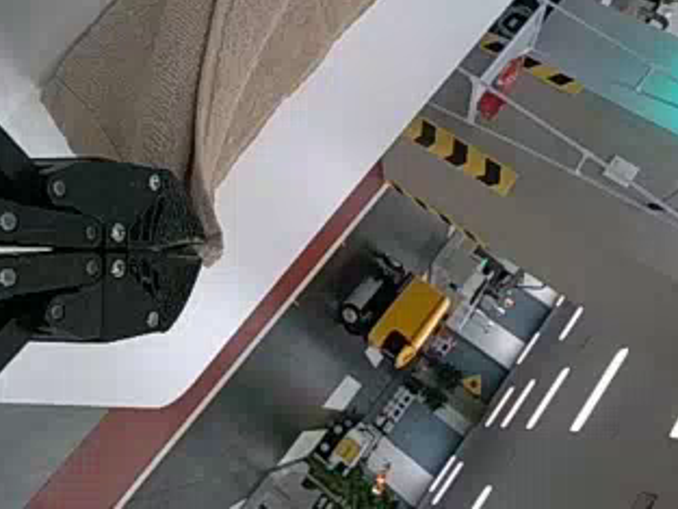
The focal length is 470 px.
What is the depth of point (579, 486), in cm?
459.3
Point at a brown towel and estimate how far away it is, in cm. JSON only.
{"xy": [176, 76], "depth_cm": 27.2}
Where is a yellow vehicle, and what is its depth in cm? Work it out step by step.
Location: (393, 308)
Edges: (369, 343), (419, 277)
Size in pixels = √((419 - 369)² + (343 - 277)²) = 83 px
Physical size ≈ 72.4 cm
Depth = focal length · physical size / size in pixels = 470 · 72.4 / 83 = 410.0 cm
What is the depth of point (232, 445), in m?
4.00
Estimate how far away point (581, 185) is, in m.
2.15
